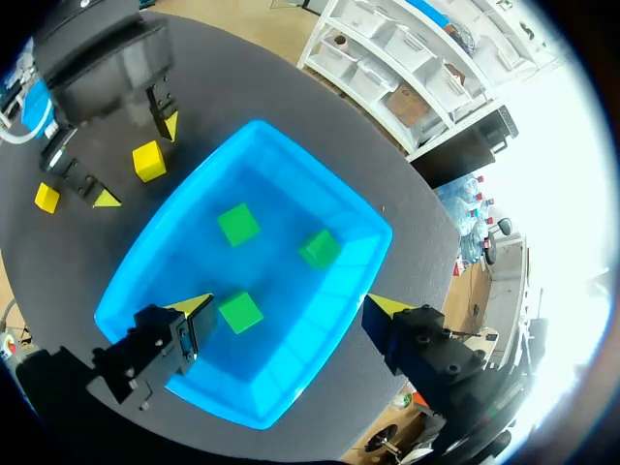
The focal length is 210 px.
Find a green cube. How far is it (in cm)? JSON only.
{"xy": [239, 227], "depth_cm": 17.3}
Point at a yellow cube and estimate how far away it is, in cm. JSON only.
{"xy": [149, 165], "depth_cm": 16.2}
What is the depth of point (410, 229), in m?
0.28
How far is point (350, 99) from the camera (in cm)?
129.9
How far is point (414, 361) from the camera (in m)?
0.05
